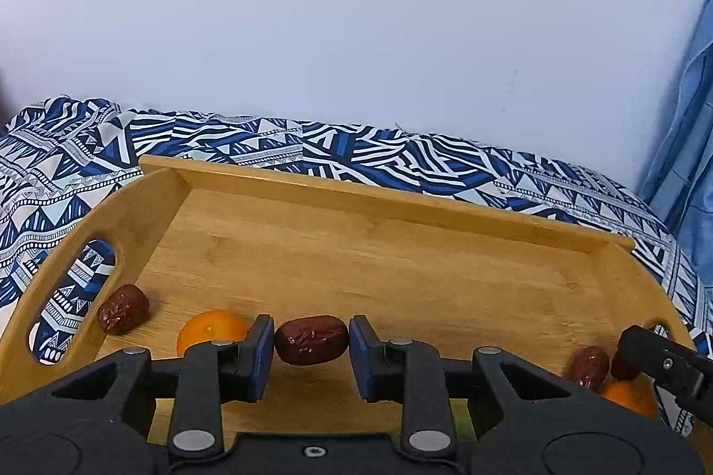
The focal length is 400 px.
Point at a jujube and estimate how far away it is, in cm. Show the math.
Pixel: (310, 339)
Edge pixels: (307, 316), (315, 364)
Size in the image = sqrt((315 - 307)**2 + (364 - 316)**2) = 49 px
Physical size ~ 1.9 cm
Distance from the camera = focal length * physical size / size in the image = 400 * 1.9 / 49 = 15.5 cm
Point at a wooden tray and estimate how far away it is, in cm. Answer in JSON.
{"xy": [370, 210], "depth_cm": 25.7}
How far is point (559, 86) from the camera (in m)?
0.380
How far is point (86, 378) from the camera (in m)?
0.078
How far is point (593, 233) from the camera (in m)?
0.243
